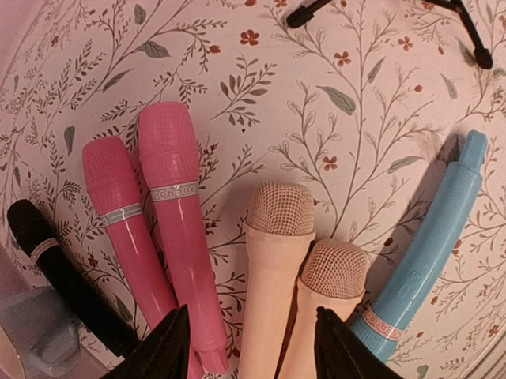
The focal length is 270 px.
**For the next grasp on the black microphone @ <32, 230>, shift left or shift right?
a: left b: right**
a

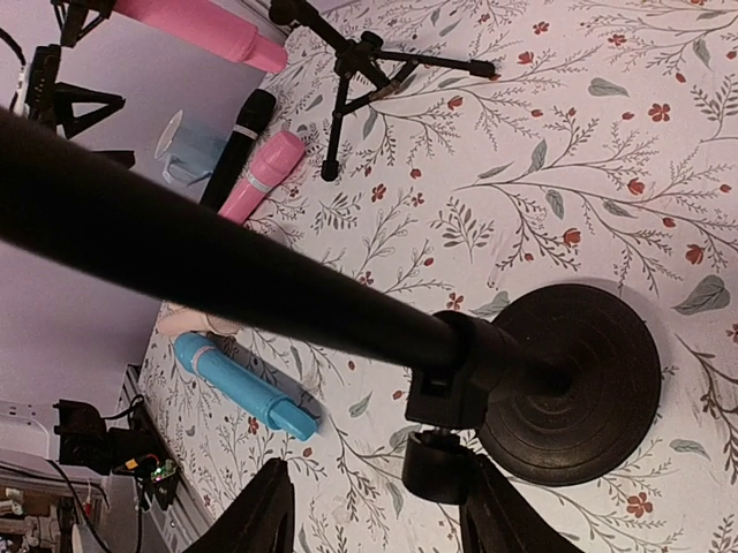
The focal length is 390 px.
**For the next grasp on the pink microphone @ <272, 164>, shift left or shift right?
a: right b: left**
b

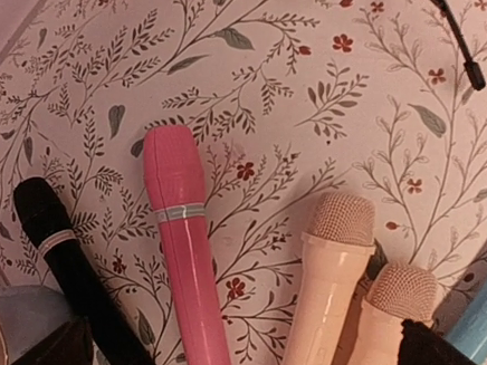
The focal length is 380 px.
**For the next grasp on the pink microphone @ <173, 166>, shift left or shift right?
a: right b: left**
b

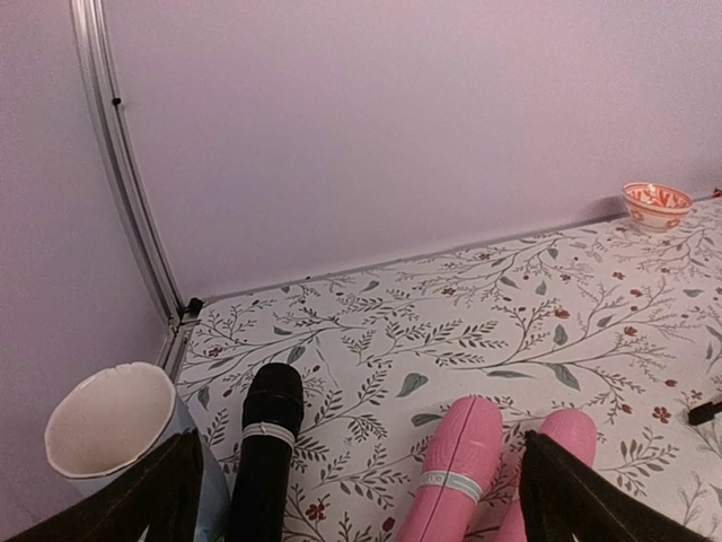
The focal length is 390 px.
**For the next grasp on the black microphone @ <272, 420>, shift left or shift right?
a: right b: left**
b

